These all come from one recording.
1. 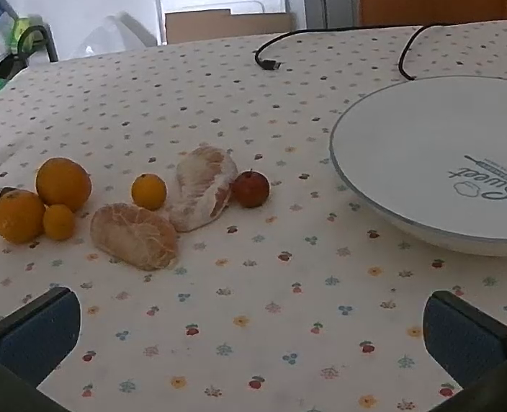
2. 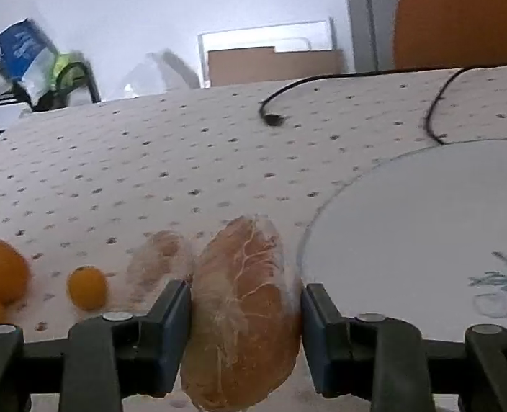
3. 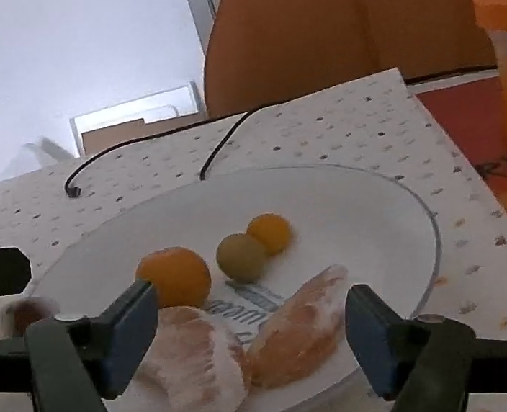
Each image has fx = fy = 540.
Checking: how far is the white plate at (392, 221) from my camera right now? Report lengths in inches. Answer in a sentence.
In this image, the depth of the white plate at (392, 221) is roughly 10.2 inches.

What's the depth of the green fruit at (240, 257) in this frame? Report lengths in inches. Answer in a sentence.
From the viewpoint of this photo, the green fruit at (240, 257) is 11.0 inches away.

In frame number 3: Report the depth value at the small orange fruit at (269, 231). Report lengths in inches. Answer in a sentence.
Seen from the camera, the small orange fruit at (269, 231) lies at a depth of 11.6 inches.

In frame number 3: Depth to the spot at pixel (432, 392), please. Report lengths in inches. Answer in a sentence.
The scene depth at the spot at pixel (432, 392) is 2.8 inches.

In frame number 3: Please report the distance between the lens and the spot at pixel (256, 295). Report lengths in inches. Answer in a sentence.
Relative to the camera, the spot at pixel (256, 295) sits at a depth of 10.9 inches.

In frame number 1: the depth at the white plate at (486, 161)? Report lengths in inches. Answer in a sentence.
The distance from the camera to the white plate at (486, 161) is 14.3 inches.

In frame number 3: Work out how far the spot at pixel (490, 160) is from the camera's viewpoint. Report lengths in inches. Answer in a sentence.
Measured from the camera, the spot at pixel (490, 160) is 13.7 inches away.

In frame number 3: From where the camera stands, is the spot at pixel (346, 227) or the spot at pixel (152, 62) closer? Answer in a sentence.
Comparing how far the spot at pixel (346, 227) and the spot at pixel (152, 62) are from the camera, the nearer is the spot at pixel (346, 227).

